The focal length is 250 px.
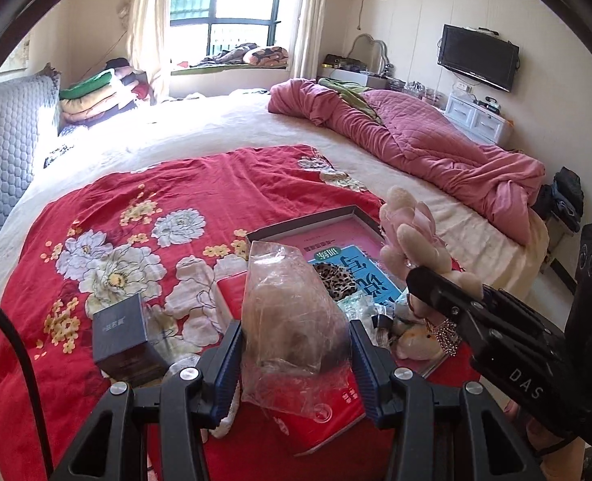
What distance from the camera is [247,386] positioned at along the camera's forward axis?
0.297 ft

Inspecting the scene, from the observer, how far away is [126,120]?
3.507ft

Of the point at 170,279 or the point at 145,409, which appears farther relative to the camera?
the point at 170,279

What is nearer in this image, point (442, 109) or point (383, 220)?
point (383, 220)

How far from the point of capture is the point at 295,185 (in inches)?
20.83

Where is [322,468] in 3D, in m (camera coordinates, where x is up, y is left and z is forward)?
(-0.227, -0.026, 0.170)

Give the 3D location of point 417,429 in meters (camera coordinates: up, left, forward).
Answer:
(-0.049, -0.033, 0.046)

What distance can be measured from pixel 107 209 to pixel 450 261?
603 millimetres

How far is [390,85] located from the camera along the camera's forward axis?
2247 mm

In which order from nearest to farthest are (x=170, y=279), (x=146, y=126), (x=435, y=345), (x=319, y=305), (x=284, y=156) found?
1. (x=319, y=305)
2. (x=435, y=345)
3. (x=170, y=279)
4. (x=284, y=156)
5. (x=146, y=126)

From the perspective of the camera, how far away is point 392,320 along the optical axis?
0.893 ft

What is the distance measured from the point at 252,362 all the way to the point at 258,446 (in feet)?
0.595

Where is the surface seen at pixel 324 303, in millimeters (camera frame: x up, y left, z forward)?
(-25, -11, 98)

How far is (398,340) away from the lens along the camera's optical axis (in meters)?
0.276

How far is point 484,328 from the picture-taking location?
3.41 inches

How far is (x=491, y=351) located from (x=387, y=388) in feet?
0.170

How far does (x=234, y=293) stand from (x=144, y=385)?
167 mm

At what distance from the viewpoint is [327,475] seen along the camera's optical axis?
0.541ft

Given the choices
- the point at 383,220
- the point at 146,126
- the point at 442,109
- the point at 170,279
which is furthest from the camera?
the point at 442,109

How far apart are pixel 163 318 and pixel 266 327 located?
26.5 centimetres

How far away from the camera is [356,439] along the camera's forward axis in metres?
0.194

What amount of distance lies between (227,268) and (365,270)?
0.211 meters

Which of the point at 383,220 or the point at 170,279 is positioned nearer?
the point at 383,220
